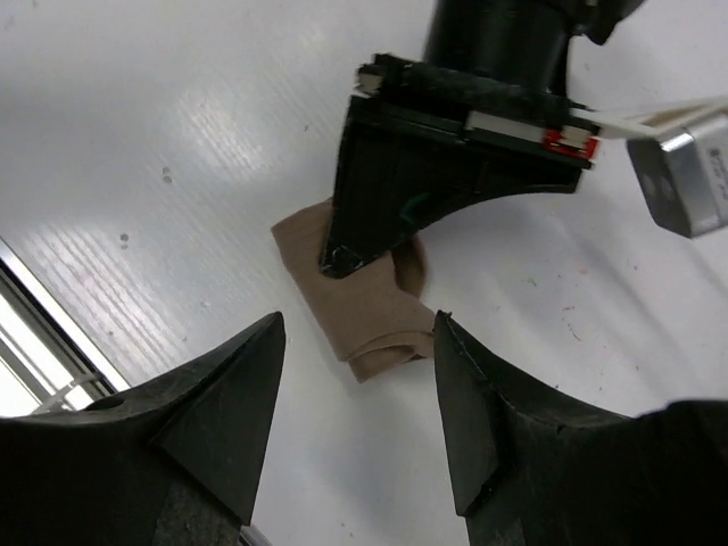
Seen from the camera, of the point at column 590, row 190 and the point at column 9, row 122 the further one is the point at column 590, row 190.
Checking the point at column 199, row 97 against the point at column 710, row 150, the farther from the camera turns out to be the point at column 199, row 97.
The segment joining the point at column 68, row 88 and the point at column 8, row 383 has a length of 6.2 inches.
